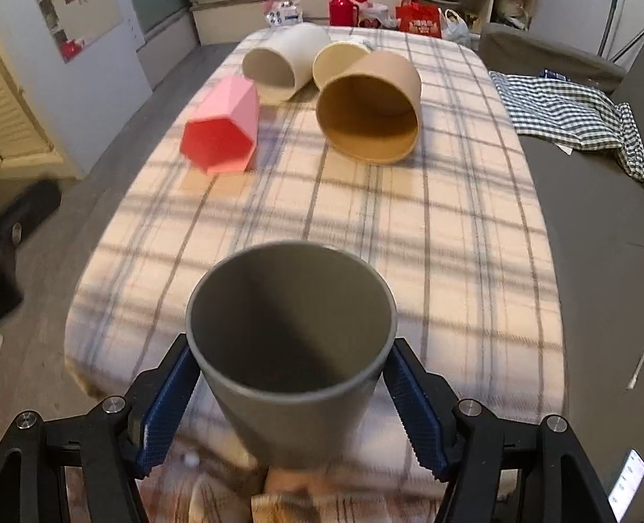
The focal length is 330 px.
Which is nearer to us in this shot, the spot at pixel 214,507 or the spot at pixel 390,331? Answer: The spot at pixel 390,331
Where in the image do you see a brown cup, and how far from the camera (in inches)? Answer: 370,110, 12.4 inches
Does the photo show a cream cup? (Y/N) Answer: Y
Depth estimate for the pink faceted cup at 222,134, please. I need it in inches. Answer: 9.5 inches
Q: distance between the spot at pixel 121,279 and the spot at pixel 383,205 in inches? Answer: 8.7 inches
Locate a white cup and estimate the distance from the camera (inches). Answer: 285,60, 11.1 inches
